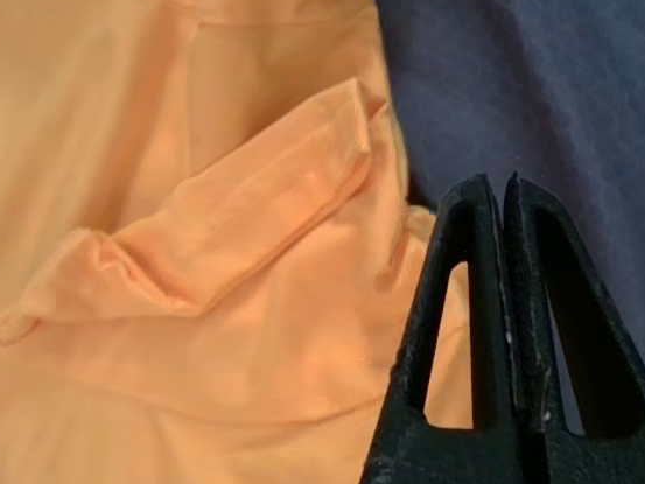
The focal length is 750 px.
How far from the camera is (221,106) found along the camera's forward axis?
28.2cm

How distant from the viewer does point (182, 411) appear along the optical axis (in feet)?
0.954

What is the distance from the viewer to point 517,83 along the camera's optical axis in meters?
0.269

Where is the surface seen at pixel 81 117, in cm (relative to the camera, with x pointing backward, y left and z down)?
(-31.5, 9.5, -5.0)

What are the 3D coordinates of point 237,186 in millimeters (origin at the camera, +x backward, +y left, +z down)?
(-285, 30, -21)

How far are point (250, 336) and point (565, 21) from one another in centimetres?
16.4

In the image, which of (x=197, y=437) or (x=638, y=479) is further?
(x=197, y=437)

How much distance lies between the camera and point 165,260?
0.293m

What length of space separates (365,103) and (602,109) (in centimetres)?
8.4

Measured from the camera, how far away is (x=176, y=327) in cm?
29.4

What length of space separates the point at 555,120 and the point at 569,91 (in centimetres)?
1.2

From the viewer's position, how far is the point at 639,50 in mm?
255

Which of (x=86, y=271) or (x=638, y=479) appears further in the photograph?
(x=86, y=271)

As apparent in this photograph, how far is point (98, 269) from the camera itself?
0.967 feet

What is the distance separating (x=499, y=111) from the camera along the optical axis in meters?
0.272

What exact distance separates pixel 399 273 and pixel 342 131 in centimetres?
5.5

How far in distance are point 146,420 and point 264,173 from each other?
0.103 meters

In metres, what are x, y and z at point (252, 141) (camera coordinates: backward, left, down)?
(-0.282, 0.024, -0.037)

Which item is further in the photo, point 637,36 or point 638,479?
point 637,36

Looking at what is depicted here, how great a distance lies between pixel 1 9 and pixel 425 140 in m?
0.191

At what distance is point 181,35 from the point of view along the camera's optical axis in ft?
0.963
